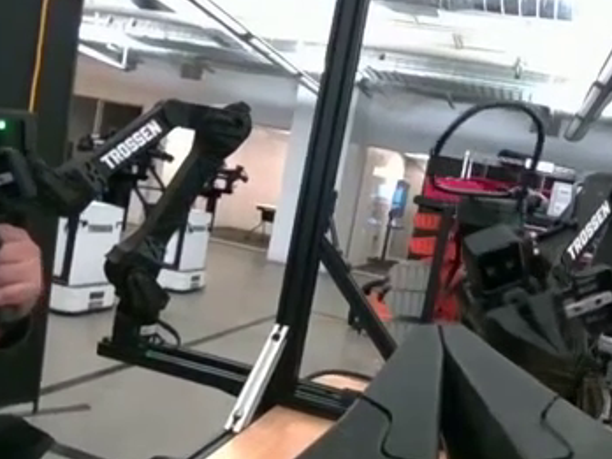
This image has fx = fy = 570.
### Between the point at (141, 426) and the point at (507, 317), which is nearer the lens?
the point at (507, 317)

### Tell me if the point at (563, 160) is nearer to the camera than 2 m. Answer yes or no.
no

### Is it the point at (131, 81) or the point at (470, 206) that's closer to the camera?
the point at (470, 206)

